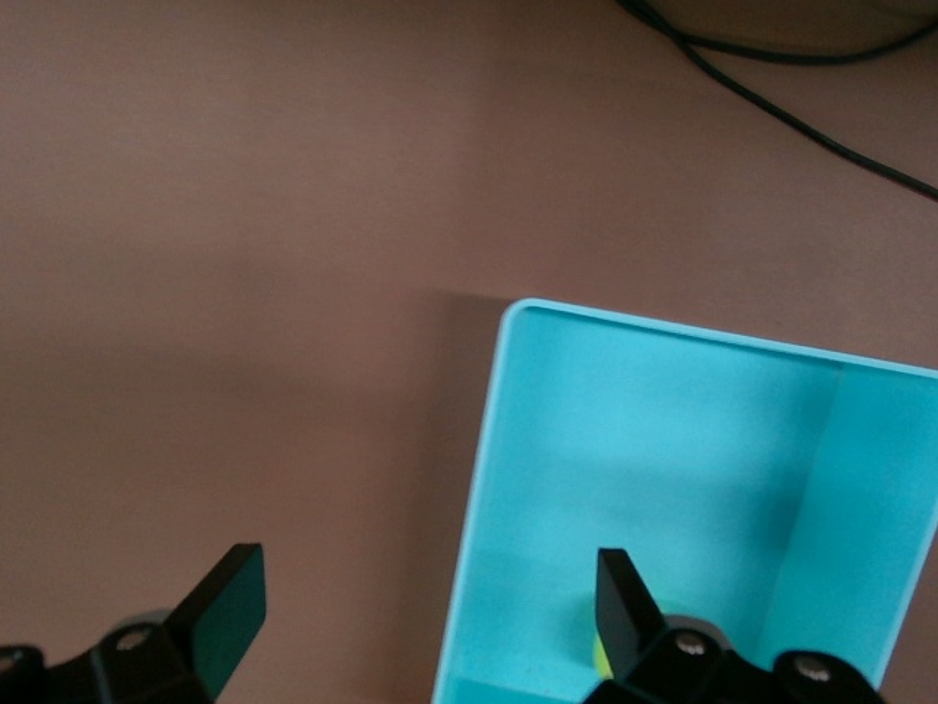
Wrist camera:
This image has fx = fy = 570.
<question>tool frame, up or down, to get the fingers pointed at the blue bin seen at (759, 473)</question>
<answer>down</answer>
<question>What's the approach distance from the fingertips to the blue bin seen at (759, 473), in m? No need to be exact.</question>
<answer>0.22 m</answer>
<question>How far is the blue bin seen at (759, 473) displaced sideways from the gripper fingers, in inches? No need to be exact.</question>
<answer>right: 8 in</answer>
